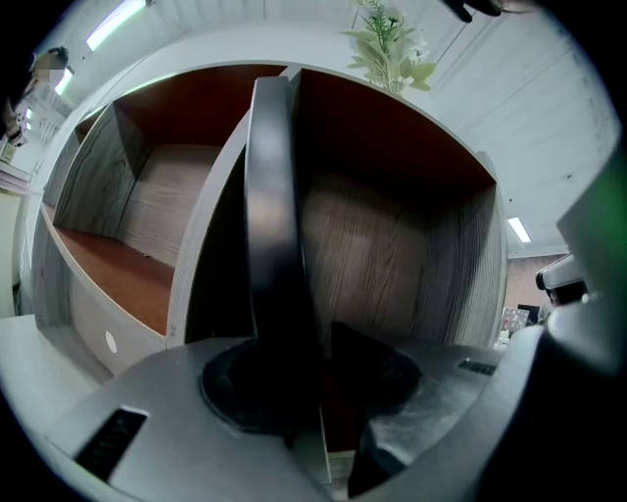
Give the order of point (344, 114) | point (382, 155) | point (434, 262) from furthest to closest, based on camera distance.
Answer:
point (434, 262), point (382, 155), point (344, 114)

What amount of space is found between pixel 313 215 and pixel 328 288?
10.1 cm

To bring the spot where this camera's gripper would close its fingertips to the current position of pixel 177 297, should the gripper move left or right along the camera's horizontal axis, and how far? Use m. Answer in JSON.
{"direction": "left", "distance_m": 0.070}

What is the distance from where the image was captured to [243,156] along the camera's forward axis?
65 mm

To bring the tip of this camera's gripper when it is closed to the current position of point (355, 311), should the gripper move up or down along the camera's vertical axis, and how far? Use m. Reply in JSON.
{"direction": "down", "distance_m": 0.030}

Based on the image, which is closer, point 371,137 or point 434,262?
point 371,137

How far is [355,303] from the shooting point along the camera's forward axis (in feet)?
0.638

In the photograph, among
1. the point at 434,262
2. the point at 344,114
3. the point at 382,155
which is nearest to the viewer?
the point at 344,114

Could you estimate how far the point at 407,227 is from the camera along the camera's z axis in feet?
0.711

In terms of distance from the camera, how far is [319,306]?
0.617ft

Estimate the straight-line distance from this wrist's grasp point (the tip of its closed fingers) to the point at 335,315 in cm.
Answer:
8.9

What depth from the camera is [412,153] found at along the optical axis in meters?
0.131

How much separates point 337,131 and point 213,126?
0.175m

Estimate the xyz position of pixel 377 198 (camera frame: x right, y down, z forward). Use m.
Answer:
(0.102, -0.083, 0.215)

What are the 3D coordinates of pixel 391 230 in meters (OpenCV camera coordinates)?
(0.121, -0.031, 0.212)

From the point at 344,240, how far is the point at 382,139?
0.132 meters

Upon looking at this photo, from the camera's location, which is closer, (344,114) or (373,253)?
(344,114)

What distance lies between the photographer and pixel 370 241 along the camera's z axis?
206 millimetres

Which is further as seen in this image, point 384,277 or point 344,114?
point 384,277

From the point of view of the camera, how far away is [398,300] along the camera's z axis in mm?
203

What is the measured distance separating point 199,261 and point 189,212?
19.0 centimetres

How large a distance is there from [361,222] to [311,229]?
7.5 centimetres

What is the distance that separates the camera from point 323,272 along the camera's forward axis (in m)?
0.193

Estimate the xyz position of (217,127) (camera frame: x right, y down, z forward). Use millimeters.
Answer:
(-136, -175, 152)

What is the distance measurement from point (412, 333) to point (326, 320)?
0.479ft

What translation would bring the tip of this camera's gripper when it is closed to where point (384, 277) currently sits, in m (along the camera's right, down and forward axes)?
(0.097, -0.014, 0.094)

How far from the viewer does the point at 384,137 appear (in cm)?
12.6
